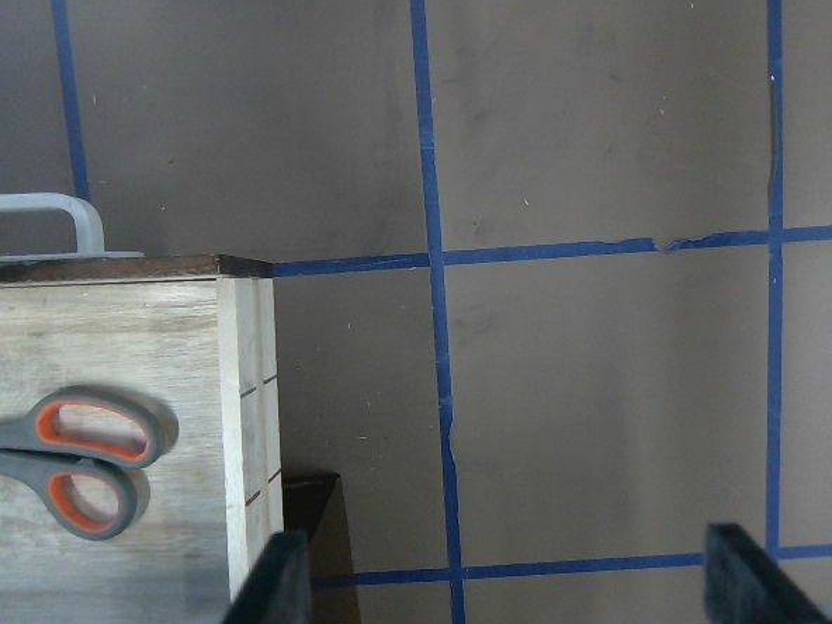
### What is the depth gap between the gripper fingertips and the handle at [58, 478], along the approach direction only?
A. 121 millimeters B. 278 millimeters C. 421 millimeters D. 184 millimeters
D

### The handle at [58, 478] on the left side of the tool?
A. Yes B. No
A

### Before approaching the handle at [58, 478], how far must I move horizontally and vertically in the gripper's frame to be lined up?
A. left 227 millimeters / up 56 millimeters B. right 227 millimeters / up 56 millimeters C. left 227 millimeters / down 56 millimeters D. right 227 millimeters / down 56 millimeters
C

